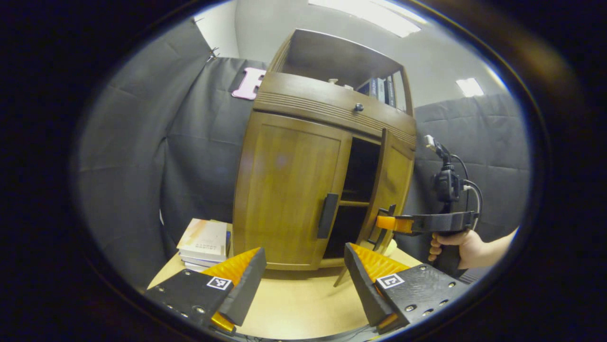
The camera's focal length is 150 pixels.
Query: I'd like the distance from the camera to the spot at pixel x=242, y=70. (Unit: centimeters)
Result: Roughly 59cm from the viewpoint.
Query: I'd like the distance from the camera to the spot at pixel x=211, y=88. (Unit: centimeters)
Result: Roughly 55cm from the viewpoint.
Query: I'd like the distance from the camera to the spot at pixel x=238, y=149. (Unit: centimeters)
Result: Roughly 64cm from the viewpoint.
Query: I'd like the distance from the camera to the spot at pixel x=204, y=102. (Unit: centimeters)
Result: Roughly 55cm from the viewpoint.
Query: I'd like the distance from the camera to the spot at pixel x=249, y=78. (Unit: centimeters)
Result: Roughly 62cm from the viewpoint.
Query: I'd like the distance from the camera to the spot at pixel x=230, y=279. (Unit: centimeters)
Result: Roughly 7cm from the viewpoint.
